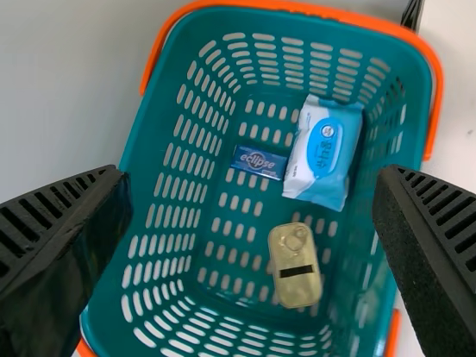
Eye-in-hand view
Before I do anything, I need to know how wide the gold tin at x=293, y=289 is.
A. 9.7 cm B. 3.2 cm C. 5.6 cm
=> C
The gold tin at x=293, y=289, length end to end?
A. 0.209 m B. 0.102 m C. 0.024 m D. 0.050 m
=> B
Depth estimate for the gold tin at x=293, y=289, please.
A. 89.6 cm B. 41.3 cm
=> B
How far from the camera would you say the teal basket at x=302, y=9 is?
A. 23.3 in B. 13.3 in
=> B
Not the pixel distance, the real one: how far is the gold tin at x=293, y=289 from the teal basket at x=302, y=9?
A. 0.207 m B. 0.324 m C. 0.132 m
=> B
